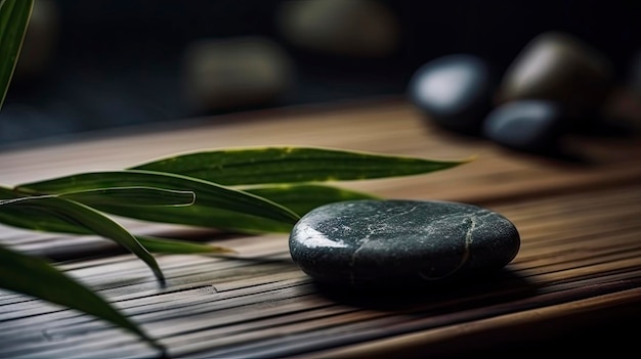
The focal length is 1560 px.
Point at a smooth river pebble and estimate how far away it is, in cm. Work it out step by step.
Pixel: (401, 242)
Endpoints: (289, 244), (518, 240)
Apparent size = √((518 - 289)² + (244 - 240)²) = 229 px
Actual size ≈ 7.7 cm
Depth = focal length · actual size / apparent size = 1560 · 7.7 / 229 = 52.5 cm
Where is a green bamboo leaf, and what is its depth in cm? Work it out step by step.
Pixel: (293, 165)
Endpoints: (130, 168), (468, 159)
Apparent size = √((468 - 130)² + (168 - 159)²) = 338 px
Actual size ≈ 12.5 cm
Depth = focal length · actual size / apparent size = 1560 · 12.5 / 338 = 57.7 cm
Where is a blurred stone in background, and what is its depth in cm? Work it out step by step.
Pixel: (559, 74)
Endpoints: (506, 71), (613, 78)
Apparent size = √((613 - 506)² + (78 - 71)²) = 107 px
Actual size ≈ 5.5 cm
Depth = focal length · actual size / apparent size = 1560 · 5.5 / 107 = 80.2 cm
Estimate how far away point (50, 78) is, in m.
1.050
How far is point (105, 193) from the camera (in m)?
0.523
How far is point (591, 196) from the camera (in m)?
0.651
